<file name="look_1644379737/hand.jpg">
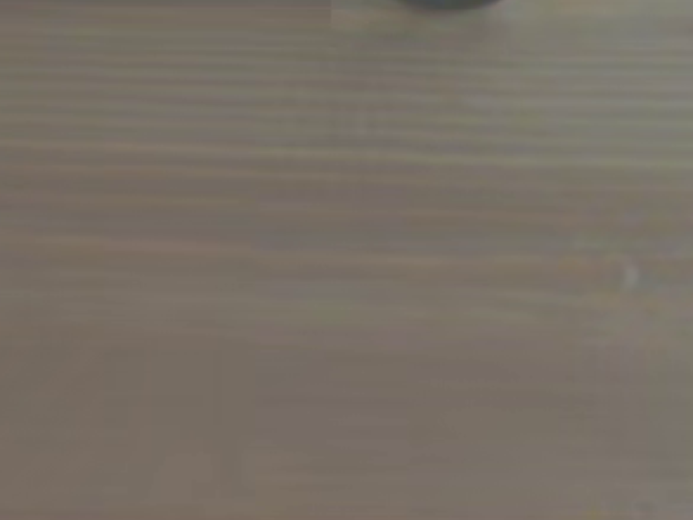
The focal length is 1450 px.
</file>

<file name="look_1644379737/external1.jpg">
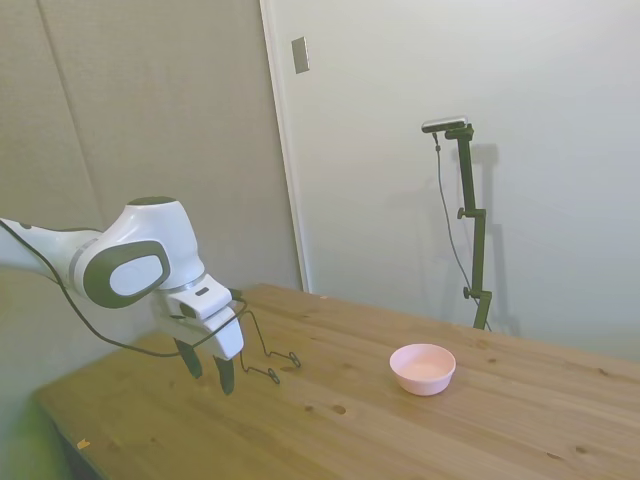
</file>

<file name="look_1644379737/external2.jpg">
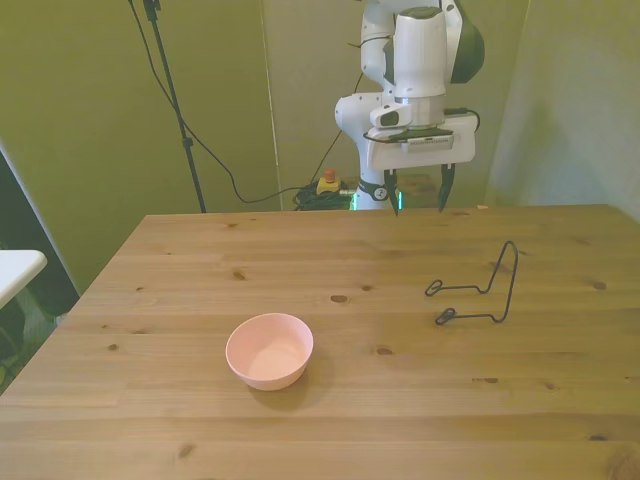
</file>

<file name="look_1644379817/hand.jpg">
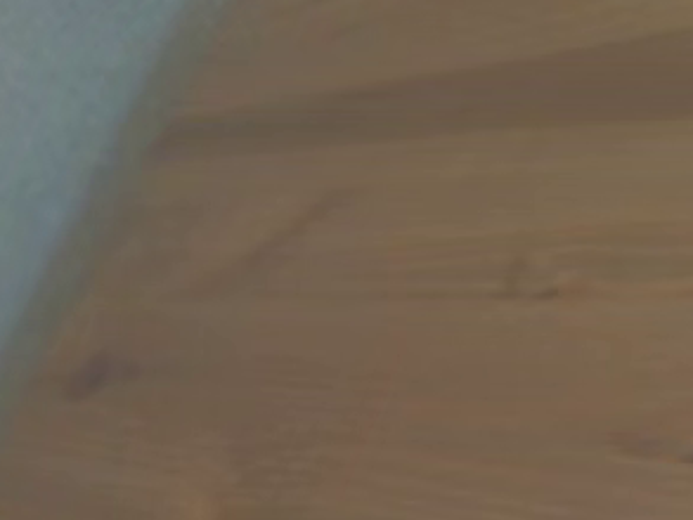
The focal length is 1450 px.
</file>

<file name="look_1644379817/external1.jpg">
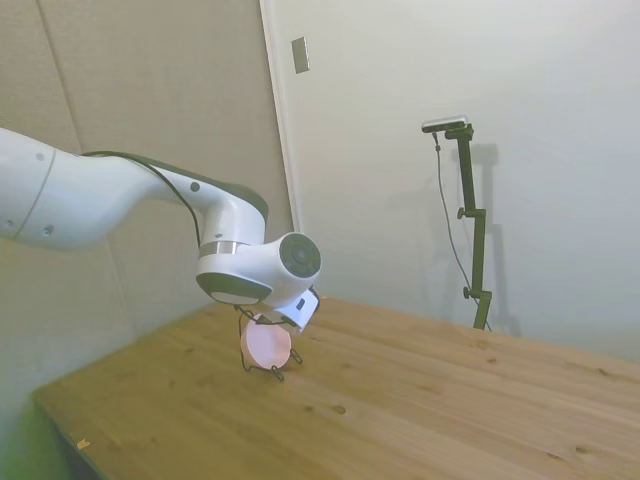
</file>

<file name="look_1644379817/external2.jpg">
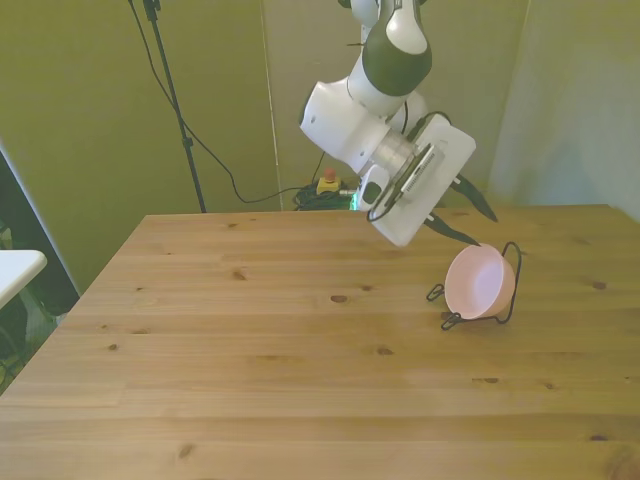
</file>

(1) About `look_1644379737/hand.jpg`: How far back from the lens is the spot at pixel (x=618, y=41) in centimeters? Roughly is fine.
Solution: 27
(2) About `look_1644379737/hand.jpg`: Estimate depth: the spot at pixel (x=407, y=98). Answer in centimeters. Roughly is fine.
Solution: 26
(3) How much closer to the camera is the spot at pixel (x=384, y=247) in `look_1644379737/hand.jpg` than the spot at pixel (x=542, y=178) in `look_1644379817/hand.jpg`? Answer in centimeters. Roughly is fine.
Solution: 20
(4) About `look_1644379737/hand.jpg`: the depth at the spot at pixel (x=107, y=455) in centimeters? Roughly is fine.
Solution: 25
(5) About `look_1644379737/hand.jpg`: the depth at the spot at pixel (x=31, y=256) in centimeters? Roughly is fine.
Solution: 26
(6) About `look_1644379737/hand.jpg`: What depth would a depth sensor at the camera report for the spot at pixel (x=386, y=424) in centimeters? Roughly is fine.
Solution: 25
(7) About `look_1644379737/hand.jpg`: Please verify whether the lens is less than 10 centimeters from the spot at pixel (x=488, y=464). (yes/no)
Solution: No.
